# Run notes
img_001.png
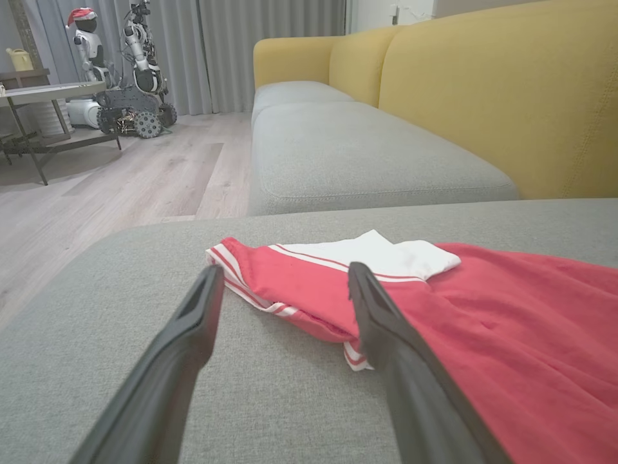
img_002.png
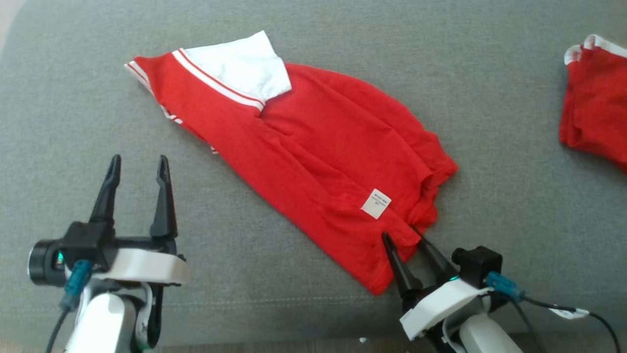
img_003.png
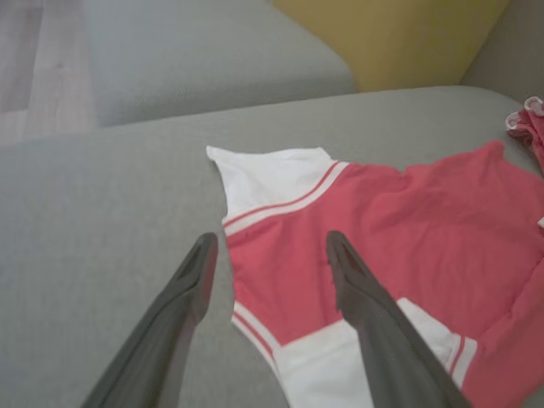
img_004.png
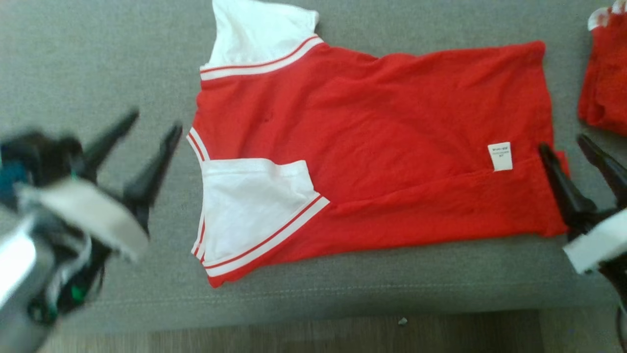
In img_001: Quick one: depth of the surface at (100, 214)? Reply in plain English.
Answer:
It's roughly 1.28 meters from the lens.
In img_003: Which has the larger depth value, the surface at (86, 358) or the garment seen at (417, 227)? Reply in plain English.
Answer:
The garment seen at (417, 227) sits farther back.
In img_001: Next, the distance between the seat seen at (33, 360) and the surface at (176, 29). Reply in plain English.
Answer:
Approximately 3.67 meters.
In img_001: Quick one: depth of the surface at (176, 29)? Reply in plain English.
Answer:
Close to 3.04 meters.
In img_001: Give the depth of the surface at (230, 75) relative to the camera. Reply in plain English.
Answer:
The camera is 3.32 meters from the surface at (230, 75).
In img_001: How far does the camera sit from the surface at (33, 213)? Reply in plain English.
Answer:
Its depth is about 1.29 meters.
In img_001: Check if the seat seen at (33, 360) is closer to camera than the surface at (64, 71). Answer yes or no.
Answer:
Yes
